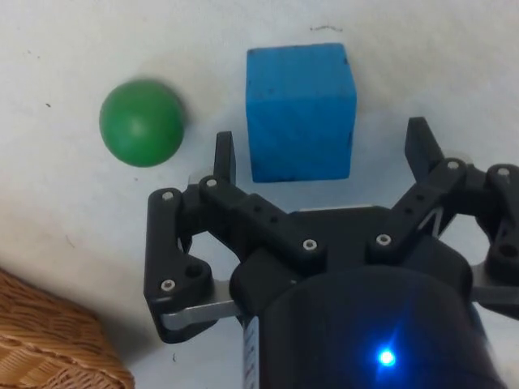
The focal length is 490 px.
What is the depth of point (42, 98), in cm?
27.2
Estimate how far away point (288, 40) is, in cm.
25.0
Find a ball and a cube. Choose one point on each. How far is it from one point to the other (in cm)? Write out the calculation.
Ball: pixel (142, 122), depth ≈ 23.7 cm
Cube: pixel (300, 111), depth ≈ 22.0 cm
Gap in the image plane ≈ 7.5 cm
Depth gap = 23.7 - 22.0 = 1.7 cm
Distance = √(gap in the image plane² + depth gap²) = √(7.5² + 1.7²) = 7.7 cm
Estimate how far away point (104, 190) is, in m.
0.32
